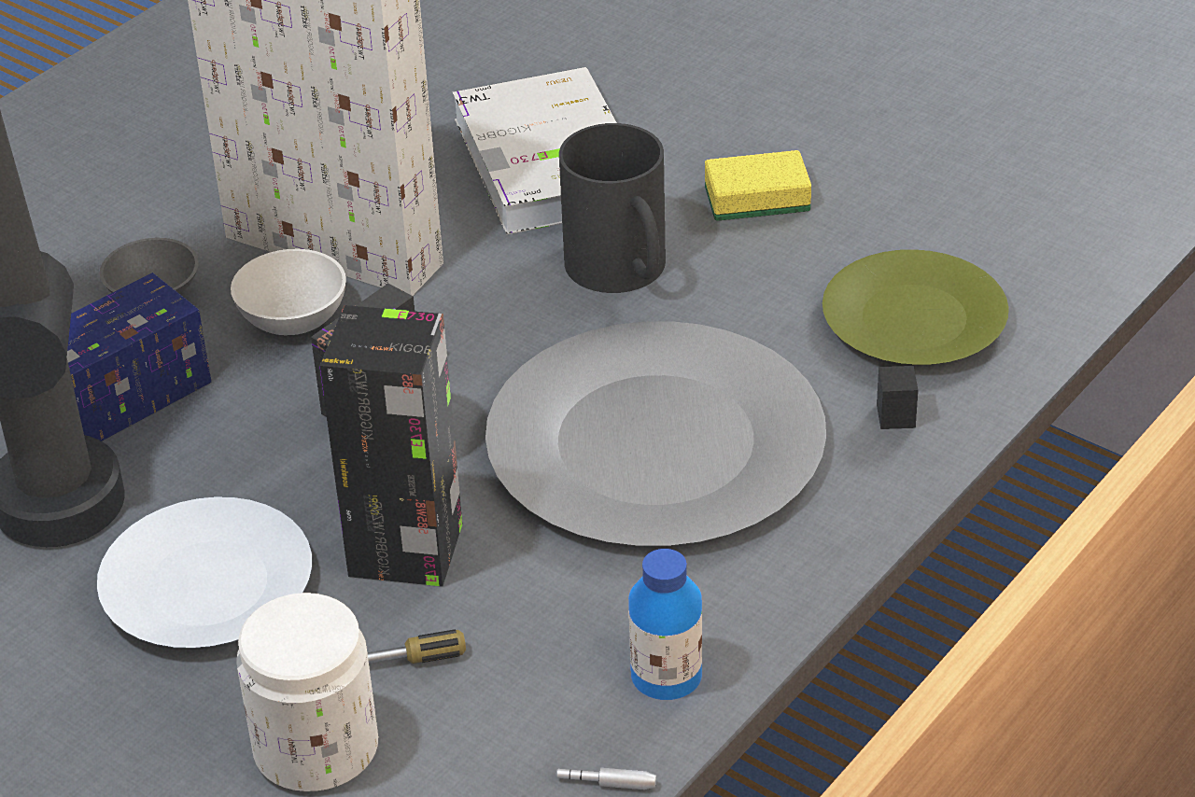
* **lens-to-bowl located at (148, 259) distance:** 212 cm
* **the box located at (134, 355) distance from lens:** 193 cm
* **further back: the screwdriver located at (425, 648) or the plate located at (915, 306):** the plate
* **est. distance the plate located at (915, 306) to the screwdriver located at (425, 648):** 55 cm
